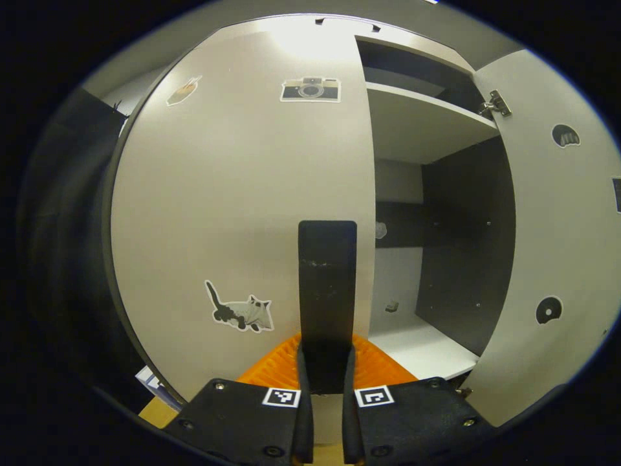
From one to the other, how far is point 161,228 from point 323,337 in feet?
0.457

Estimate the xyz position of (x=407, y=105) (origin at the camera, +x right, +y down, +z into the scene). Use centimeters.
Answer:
(12.4, -19.4, 20.4)

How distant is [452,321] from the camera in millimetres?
297

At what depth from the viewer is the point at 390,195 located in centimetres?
42.1

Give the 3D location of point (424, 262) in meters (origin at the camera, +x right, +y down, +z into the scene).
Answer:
(0.261, 0.077, 0.422)

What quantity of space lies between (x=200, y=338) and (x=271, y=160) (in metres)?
0.164

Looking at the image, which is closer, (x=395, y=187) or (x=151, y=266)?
(x=151, y=266)

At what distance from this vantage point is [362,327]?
13.4 cm

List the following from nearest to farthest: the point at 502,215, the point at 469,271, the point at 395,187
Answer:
1. the point at 502,215
2. the point at 469,271
3. the point at 395,187

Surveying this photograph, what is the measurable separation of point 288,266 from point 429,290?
1.314 ft

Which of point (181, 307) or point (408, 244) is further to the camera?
point (408, 244)

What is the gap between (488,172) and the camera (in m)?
0.213

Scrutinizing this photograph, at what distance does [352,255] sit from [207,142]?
0.431 feet

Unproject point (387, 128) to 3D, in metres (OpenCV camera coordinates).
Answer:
(0.122, -0.195, 0.281)

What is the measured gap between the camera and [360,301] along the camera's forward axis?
0.134 meters

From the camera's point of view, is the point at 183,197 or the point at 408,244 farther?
the point at 408,244

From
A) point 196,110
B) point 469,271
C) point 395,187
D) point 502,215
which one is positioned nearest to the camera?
point 196,110

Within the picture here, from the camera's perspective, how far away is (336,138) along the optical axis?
12.9cm

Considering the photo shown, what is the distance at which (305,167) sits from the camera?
0.423 feet

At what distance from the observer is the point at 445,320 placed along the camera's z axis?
0.320 m

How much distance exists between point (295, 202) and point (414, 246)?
0.393 meters

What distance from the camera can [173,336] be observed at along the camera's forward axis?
0.130m
